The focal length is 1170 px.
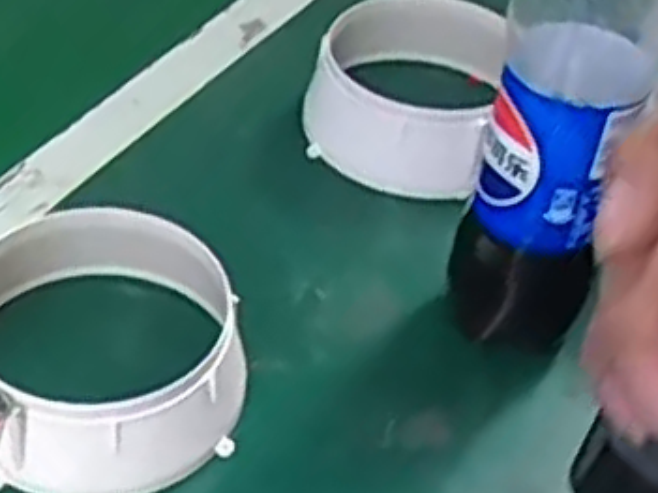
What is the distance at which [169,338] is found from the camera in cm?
54.7

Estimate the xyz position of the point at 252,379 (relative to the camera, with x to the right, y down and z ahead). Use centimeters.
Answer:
(-3.4, 5.9, 52.0)

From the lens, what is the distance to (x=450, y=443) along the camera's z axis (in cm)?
51.2

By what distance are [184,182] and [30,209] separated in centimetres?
8.2

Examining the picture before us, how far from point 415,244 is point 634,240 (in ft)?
1.219

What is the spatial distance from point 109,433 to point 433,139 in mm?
249

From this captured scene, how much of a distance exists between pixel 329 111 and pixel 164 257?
0.527 ft

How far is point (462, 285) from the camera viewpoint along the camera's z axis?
0.562 m

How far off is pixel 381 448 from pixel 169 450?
0.307 ft

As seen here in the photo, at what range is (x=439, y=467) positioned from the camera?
0.501 m

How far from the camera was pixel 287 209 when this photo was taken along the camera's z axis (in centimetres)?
62.1

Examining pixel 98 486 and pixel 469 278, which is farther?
pixel 469 278

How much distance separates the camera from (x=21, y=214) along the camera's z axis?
0.589 meters

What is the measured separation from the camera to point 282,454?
505mm

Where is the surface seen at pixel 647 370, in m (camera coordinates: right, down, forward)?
(0.064, 0.025, 0.245)

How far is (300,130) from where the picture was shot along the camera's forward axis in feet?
2.160

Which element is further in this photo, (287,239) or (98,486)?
(287,239)

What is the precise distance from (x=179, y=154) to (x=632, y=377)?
0.417 m

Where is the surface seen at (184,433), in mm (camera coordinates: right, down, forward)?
(-59, 76, 474)

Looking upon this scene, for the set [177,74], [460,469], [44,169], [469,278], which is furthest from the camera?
[177,74]

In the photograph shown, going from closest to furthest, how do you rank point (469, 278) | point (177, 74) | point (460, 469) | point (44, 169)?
1. point (460, 469)
2. point (469, 278)
3. point (44, 169)
4. point (177, 74)

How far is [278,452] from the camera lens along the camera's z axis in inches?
19.89

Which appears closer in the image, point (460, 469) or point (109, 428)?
point (109, 428)
